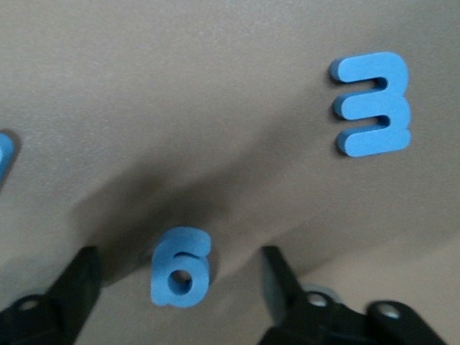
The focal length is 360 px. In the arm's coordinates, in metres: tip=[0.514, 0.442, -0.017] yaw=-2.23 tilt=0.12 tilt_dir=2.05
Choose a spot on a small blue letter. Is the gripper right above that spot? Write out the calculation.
Small blue letter: at (179, 276)
Going straight down, the gripper lands at: (180, 256)
Offset right in the image ≈ 0.002 m
Offset up in the image ≈ 0.001 m
Image right, in the arm's axes = (cos(yaw), sin(yaw)) = (cos(-2.23), sin(-2.23)) = (-0.612, -0.790)
Image up, in the arm's axes = (-sin(yaw), cos(yaw)) = (0.790, -0.612)
Move = offset right * image right + offset up * image up = 0.002 * (-0.612, -0.790) + 0.001 * (0.790, -0.612) = (0.000, -0.002) m
Target = tip + move = (0.514, 0.442) + (0.000, -0.002) = (0.514, 0.440) m
Length of the move = sqrt(0.000^2 + (-0.002)^2) = 0.002 m
Lined up (within 0.02 m)? 0.002 < 0.02, so yes
